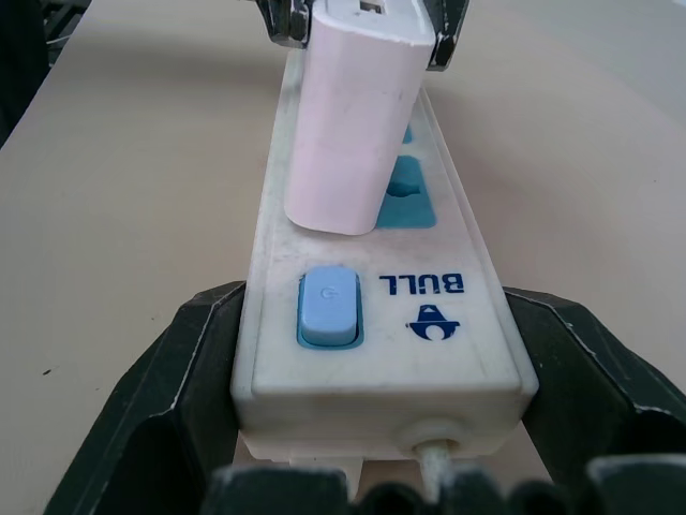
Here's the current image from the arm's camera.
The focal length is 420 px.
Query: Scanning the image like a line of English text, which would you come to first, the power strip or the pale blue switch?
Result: the pale blue switch
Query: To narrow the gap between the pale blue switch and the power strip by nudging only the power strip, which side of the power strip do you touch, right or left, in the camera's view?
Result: right
